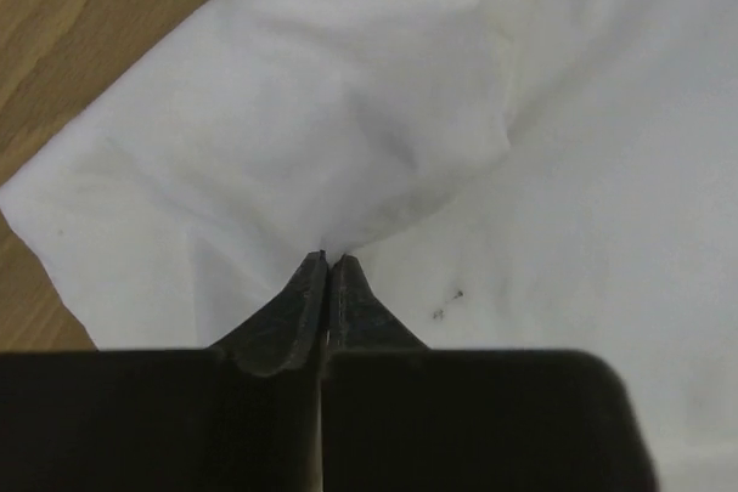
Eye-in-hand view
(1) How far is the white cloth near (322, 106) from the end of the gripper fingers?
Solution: about 50 millimeters
